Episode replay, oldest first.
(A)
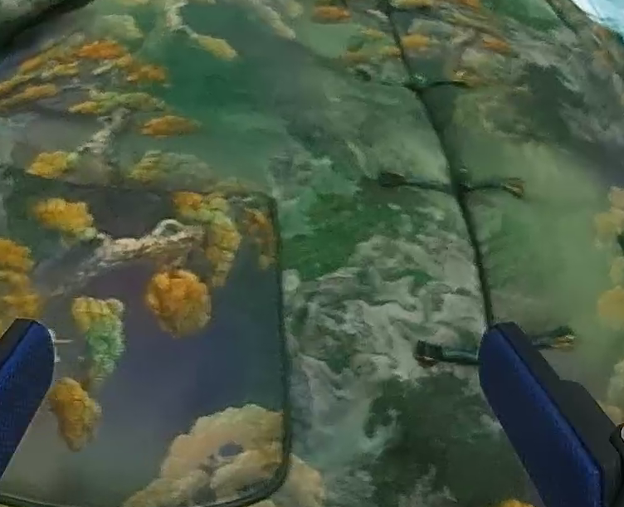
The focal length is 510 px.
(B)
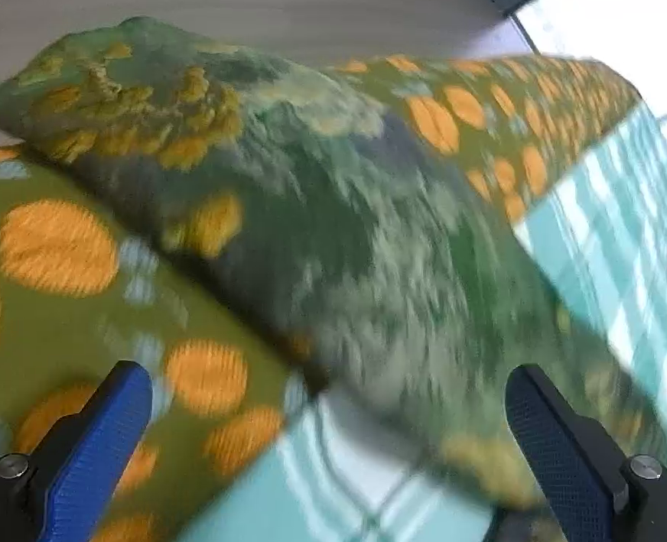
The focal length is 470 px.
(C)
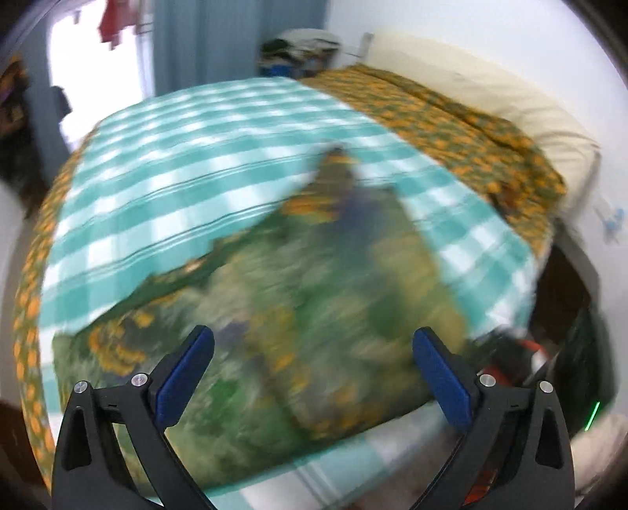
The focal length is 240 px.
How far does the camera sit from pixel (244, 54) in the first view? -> 0.295 m
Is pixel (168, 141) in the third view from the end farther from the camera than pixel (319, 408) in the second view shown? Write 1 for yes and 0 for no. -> 1
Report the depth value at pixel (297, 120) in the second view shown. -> 0.201 m
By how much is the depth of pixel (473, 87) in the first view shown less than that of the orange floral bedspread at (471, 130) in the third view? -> 0.464 m
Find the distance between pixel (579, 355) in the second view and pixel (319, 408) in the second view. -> 0.227 m
